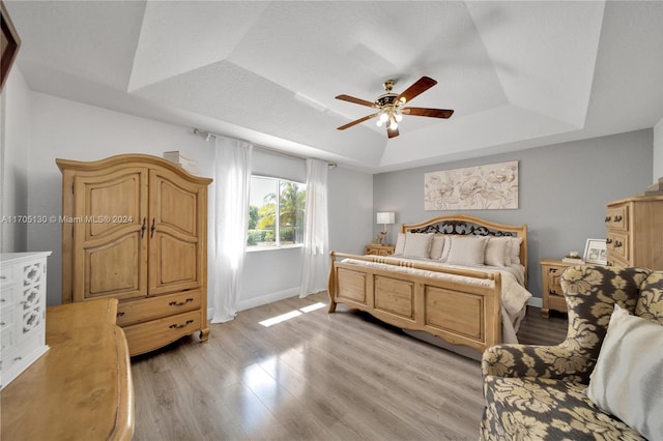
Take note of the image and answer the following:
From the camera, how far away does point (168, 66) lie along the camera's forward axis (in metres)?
2.03

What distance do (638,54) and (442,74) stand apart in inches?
50.7

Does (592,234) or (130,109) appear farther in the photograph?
(592,234)

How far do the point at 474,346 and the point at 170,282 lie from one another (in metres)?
2.82

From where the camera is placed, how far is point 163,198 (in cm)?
227

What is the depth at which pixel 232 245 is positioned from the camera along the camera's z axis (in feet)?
10.6

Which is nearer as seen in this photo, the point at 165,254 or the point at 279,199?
the point at 165,254

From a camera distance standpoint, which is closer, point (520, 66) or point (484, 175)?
point (520, 66)

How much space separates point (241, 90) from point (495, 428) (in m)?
3.13

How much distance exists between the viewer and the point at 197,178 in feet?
8.16

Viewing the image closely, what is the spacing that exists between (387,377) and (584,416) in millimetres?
1264

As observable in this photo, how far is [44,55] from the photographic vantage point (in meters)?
1.71

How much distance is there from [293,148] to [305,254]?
5.64ft

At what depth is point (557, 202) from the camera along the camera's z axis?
3436 millimetres

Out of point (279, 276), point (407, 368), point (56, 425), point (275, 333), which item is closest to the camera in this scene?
point (56, 425)

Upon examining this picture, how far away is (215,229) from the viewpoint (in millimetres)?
3176

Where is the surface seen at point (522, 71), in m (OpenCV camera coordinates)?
(1.75, -1.36, 2.26)

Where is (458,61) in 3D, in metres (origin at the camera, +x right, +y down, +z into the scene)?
(1.16, -1.45, 2.25)

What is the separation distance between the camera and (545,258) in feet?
11.5

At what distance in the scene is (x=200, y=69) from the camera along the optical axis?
2197mm

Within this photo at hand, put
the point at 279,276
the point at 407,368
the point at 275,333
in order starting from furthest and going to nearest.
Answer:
1. the point at 279,276
2. the point at 275,333
3. the point at 407,368

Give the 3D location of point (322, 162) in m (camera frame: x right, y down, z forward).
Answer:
(-0.16, -1.04, 4.36)

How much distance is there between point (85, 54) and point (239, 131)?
56.5 inches
